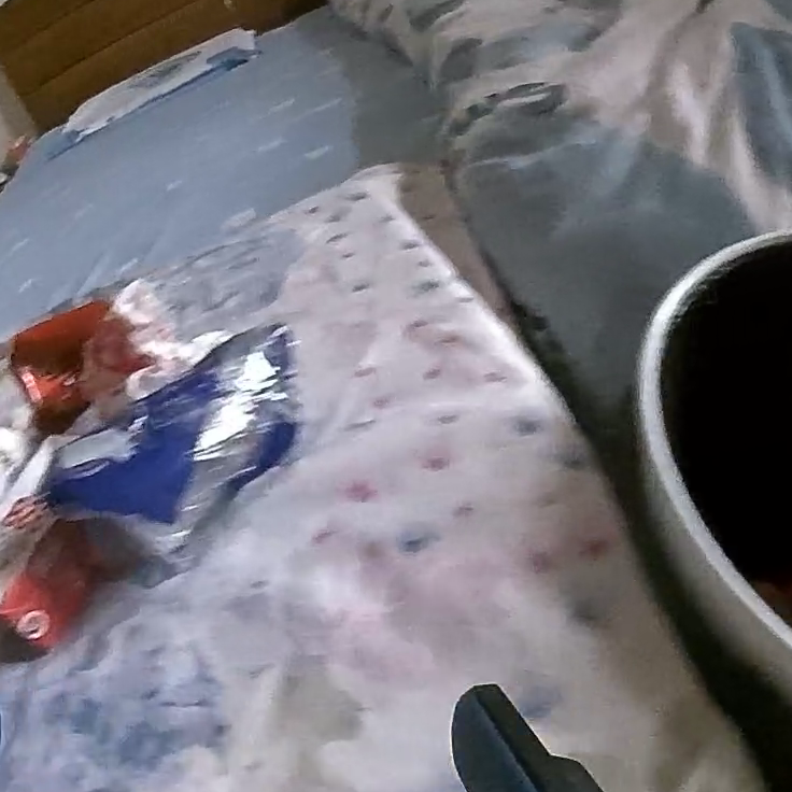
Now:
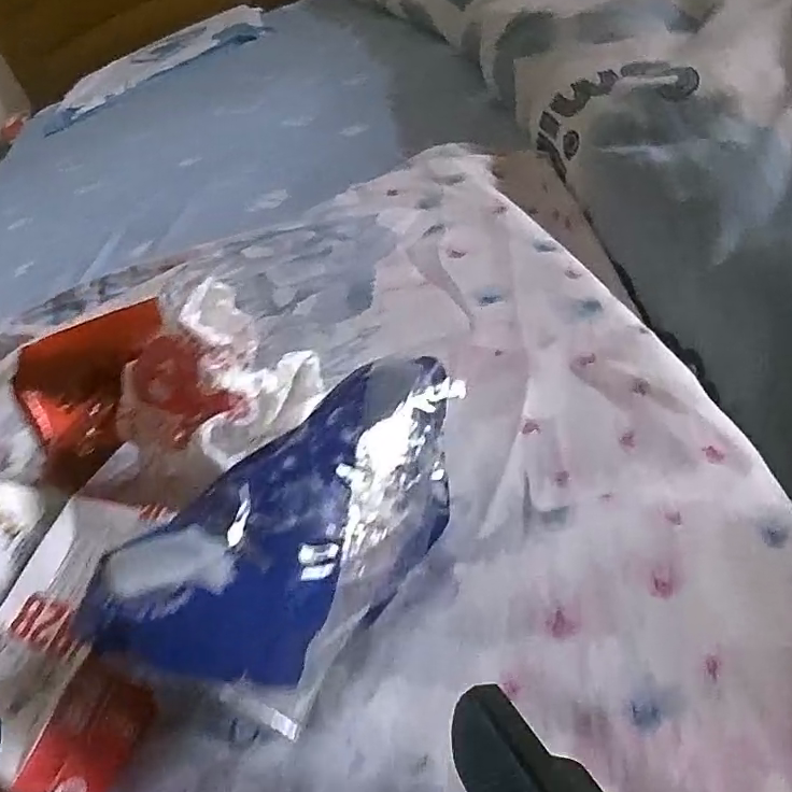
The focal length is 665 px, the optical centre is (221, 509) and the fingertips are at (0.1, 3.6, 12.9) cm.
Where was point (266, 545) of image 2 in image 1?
[155, 435]
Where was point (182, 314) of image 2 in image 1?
[118, 305]
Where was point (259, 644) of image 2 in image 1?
[147, 494]
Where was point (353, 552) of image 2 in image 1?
[211, 440]
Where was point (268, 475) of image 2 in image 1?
[160, 395]
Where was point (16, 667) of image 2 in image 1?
[5, 544]
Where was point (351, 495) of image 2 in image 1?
[211, 406]
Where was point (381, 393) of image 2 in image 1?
[240, 346]
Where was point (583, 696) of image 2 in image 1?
[370, 536]
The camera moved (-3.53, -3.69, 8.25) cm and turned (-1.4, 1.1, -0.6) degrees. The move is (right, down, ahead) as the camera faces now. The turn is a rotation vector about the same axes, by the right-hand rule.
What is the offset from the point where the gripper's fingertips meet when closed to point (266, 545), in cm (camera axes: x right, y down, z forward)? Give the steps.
In image 1: (155, 435)
Lens distortion: small
Corrected for the turn = (155, 435) rotated by (1.4, -1.1, 0.6) degrees = (143, 418)
Shift in y = 418 - 545 = -127 px
Pixels from centre = 418 - 509 = -91 px
Depth = (focal length * move down - pixels from centre * move ahead) / shift = (665 * (-3.69) - (-91) * 8.25) / (-127) = (-2453.85 - (-750.75)) / (-127) = -1703.1 / (-127) = 13.4 cm
Right of the camera = (x - centre x) * depth / focal length = (266 - 221) * 13.4 / 665 = 0.9 cm
Down from the camera = (y - centre y) * depth / focal length = (545 - 509) * 13.4 / 665 = 0.7 cm
From the fingertips = (right, down, depth) - fingertips = (0.9, 0.7, 13.4) - (0.1, 3.6, 12.9) = (0.8, -2.9, 0.5) cm
Between the fingers? no
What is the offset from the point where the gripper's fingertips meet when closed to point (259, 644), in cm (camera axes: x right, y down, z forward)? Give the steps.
In image 1: (147, 494)
Lens distortion: small
Corrected for the turn = (147, 494) rotated by (1.4, -1.1, 0.6) degrees = (134, 477)
Shift in y = 477 - 644 = -167 px
Pixels from centre = 477 - 509 = -32 px
Depth = (focal length * move down - pixels from centre * move ahead) / shift = (665 * (-3.69) - (-32) * 8.25) / (-167) = (-2453.85 - (-264)) / (-167) = -2189.85 / (-167) = 13.1 cm
Right of the camera = (x - centre x) * depth / focal length = (259 - 221) * 13.1 / 665 = 0.7 cm
Down from the camera = (y - centre y) * depth / focal length = (644 - 509) * 13.1 / 665 = 2.7 cm
From the fingertips = (right, down, depth) - fingertips = (0.7, 2.7, 13.1) - (0.1, 3.6, 12.9) = (0.6, -0.9, 0.2) cm
Between the fingers? yes
